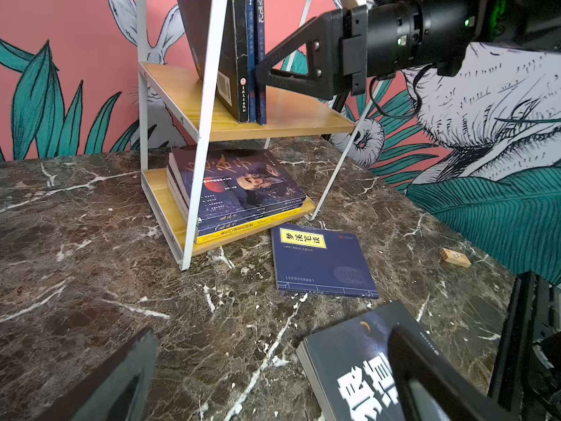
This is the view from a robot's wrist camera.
EE-frame delta to the black book at (341, 354): right by 95 millimeters / down by 212 millimeters / forward by 128 millimeters
lateral correction for the navy book at (320, 262): right
lens-to-navy book at (320, 262) distance: 431 millimeters
